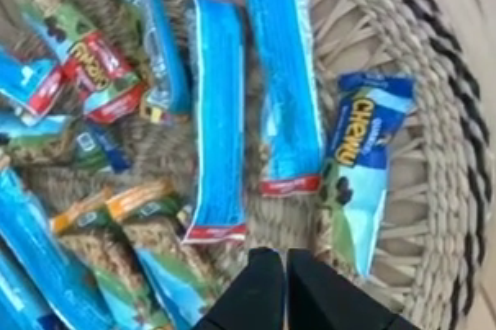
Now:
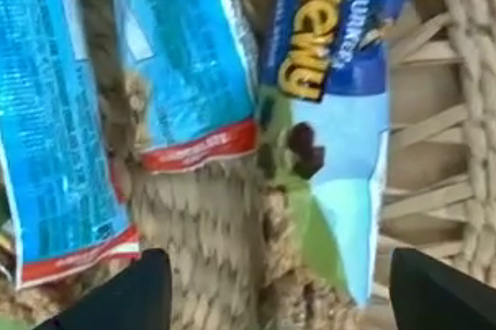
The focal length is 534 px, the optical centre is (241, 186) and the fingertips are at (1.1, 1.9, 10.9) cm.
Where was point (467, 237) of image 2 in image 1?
[424, 255]
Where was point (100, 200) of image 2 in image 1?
[235, 201]
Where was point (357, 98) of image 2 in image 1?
[371, 169]
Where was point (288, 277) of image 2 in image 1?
[326, 253]
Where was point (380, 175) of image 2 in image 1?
[380, 212]
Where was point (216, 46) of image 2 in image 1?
[308, 135]
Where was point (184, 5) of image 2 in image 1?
[297, 114]
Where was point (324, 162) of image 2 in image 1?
[352, 198]
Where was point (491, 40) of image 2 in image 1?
[442, 152]
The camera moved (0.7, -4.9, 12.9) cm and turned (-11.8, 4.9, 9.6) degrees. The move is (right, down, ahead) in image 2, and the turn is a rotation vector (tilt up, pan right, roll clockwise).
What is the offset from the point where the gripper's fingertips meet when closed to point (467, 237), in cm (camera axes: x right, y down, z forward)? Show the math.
Match in image 1: (424, 255)
Lens distortion: small
Without the rotation = (424, 255) rotated by (11.8, -4.9, -9.6) degrees = (374, 118)
Shift in y = 118 - 237 = -119 px
Pixels from centre = 118 - 186 = -68 px
Depth = (focal length * move down - pixels from centre * move ahead) / shift = (534 * (-4.9) - (-68) * 12.9) / (-119) = (-2616.6 - (-877.2)) / (-119) = -1739.4 / (-119) = 14.6 cm
Right of the camera = (x - centre x) * depth / focal length = (467 - 241) * 14.6 / 534 = 6.2 cm
Down from the camera = (y - centre y) * depth / focal length = (237 - 186) * 14.6 / 534 = 1.4 cm
From the fingertips = (right, down, depth) - fingertips = (6.2, 1.4, 14.6) - (1.1, 1.9, 10.9) = (5.1, -0.5, 3.7) cm
Between the fingers? no
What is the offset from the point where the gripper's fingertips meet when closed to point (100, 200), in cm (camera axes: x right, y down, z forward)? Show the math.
Match in image 1: (235, 201)
Lens distortion: small
Without the rotation = (235, 201) rotated by (11.8, -4.9, -9.6) degrees = (182, 95)
Shift in y = 95 - 200 = -105 px
Pixels from centre = 95 - 186 = -91 px
Depth = (focal length * move down - pixels from centre * move ahead) / shift = (534 * (-4.9) - (-91) * 12.9) / (-105) = (-2616.6 - (-1173.9)) / (-105) = -1442.7 / (-105) = 13.7 cm
Right of the camera = (x - centre x) * depth / focal length = (100 - 241) * 13.7 / 534 = -3.6 cm
Down from the camera = (y - centre y) * depth / focal length = (200 - 186) * 13.7 / 534 = 0.4 cm
From the fingertips = (right, down, depth) - fingertips = (-3.6, 0.4, 13.7) - (1.1, 1.9, 10.9) = (-4.7, -1.5, 2.8) cm
Between the fingers? no
